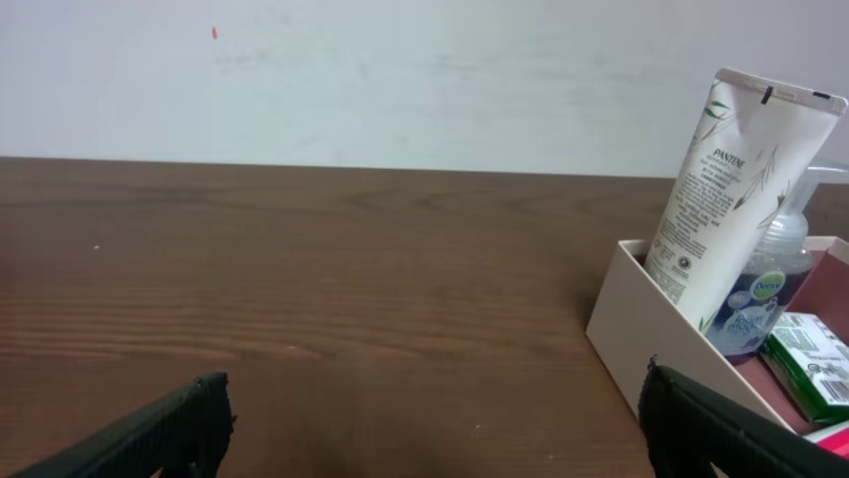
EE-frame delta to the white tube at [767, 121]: Right by 6.7 inches, up by 1.2 inches, forward by 5.8 inches.
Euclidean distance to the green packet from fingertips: 13.9 inches.
